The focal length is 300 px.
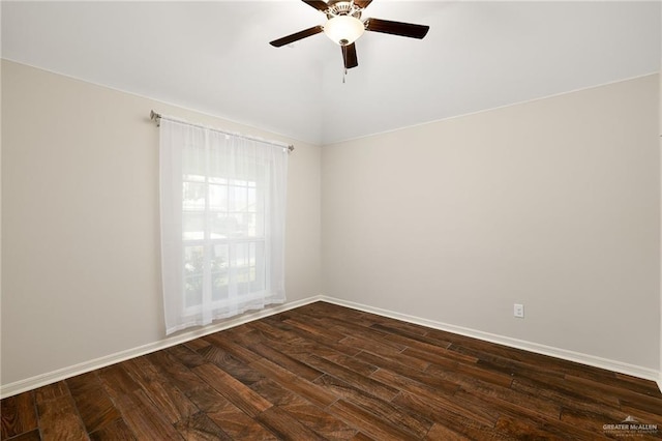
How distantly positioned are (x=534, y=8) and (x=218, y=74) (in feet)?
8.60

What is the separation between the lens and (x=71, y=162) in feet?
7.94

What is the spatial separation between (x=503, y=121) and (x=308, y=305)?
3238 mm

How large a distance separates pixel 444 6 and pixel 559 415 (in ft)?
9.58

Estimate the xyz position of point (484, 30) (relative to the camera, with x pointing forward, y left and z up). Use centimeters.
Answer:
(242, -122, 151)

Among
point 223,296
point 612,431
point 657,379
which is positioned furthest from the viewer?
point 223,296

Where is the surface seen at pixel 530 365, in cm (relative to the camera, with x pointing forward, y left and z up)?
(254, -166, -121)

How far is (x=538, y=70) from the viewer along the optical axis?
8.52ft

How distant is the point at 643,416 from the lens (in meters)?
1.90

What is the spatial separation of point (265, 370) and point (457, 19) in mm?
3202

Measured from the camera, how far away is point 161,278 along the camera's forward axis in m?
2.93

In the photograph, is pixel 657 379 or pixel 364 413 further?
pixel 657 379

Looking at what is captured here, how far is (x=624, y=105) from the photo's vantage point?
2.46m

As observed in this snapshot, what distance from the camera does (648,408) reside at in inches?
78.0

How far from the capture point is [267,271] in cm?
386

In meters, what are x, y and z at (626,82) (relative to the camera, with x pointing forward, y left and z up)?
(2.46, -2.38, 1.11)

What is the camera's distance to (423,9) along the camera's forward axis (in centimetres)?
234

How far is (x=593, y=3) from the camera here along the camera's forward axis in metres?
2.07

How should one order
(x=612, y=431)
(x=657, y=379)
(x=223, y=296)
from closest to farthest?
(x=612, y=431)
(x=657, y=379)
(x=223, y=296)

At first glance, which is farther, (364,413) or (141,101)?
(141,101)

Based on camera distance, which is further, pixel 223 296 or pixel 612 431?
pixel 223 296

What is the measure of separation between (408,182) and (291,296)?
218 cm

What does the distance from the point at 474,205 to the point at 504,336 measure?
52.4 inches
